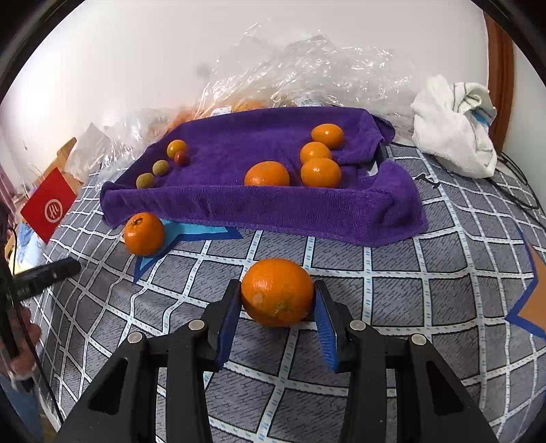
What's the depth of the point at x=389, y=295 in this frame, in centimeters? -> 11.5 centimeters
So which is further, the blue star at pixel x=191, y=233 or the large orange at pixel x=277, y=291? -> the blue star
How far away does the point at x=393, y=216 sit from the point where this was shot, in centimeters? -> 13.1 centimeters
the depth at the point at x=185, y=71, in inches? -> 14.6 inches
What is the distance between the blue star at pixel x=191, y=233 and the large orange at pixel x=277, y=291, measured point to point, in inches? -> 4.7 inches
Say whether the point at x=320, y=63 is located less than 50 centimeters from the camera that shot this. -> yes
